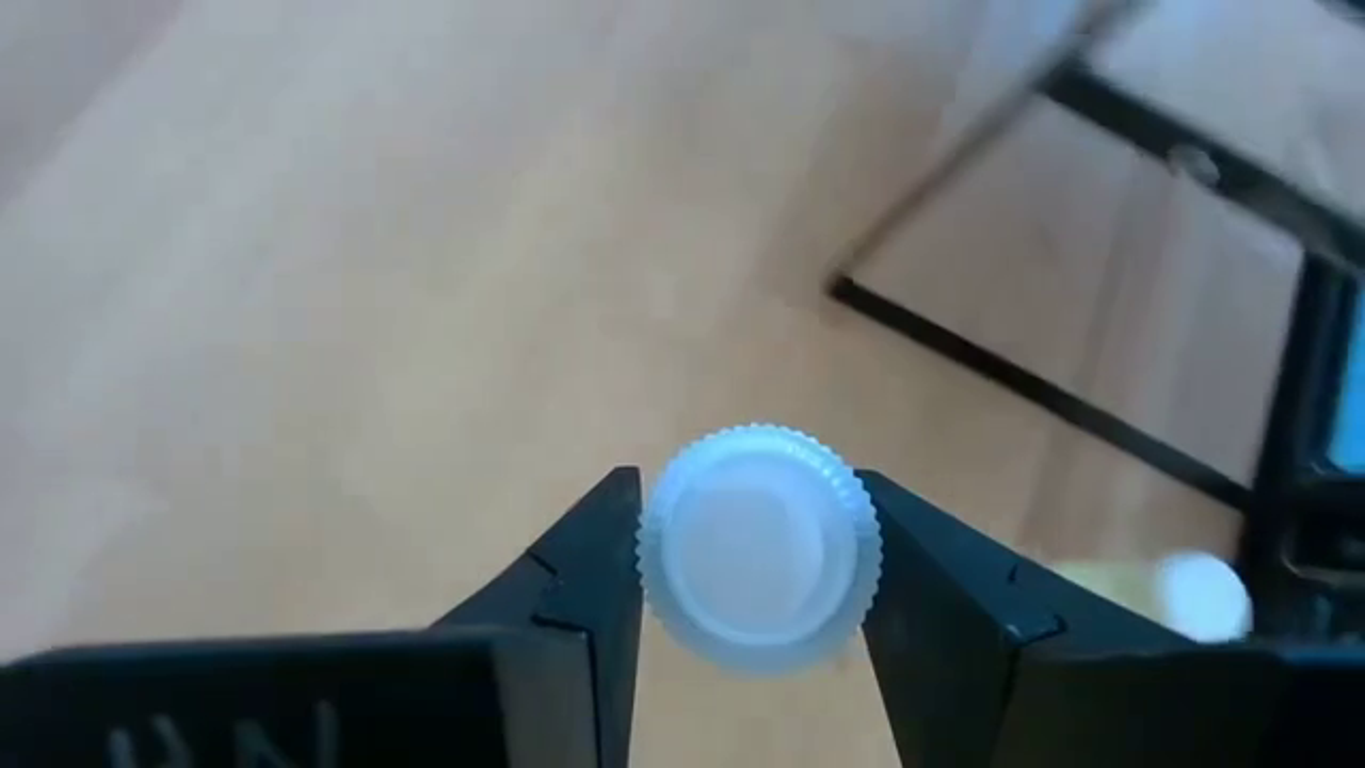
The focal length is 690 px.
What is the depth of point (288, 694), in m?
0.04
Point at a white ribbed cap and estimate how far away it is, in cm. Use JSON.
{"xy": [760, 540], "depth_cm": 8.8}
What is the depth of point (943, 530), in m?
0.08
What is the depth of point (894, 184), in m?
0.30
